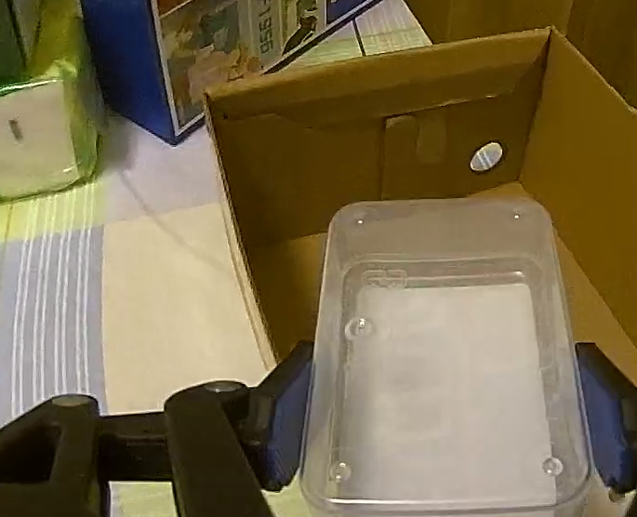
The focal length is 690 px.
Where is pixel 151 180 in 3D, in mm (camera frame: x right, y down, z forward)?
(-122, -54, 492)

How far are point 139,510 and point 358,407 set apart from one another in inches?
10.02

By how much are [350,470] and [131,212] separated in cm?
38.2

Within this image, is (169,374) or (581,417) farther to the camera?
(169,374)

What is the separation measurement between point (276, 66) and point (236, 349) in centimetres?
26.8

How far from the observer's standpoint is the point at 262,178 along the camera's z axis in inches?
15.78

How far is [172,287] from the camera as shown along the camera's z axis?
432 mm

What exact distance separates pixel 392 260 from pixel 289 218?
28.0 cm

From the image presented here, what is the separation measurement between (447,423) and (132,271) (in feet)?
1.14

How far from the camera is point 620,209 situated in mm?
369

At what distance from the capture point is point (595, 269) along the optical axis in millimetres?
411

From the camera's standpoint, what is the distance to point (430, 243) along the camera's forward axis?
0.16 m

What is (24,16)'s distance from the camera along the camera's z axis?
410 millimetres

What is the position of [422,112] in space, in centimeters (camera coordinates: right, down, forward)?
(6.0, -8.5, 39.7)

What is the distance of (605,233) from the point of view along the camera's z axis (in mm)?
390

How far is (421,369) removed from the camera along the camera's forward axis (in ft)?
0.45

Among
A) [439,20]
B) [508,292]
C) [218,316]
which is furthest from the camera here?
[439,20]

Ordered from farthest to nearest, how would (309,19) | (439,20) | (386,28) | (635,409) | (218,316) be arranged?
(439,20)
(386,28)
(309,19)
(218,316)
(635,409)

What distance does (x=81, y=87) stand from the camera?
0.45 meters

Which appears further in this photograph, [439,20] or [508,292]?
[439,20]

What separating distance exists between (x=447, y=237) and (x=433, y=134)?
0.870 ft

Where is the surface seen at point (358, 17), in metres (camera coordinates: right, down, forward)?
(0.033, -0.226, 0.627)
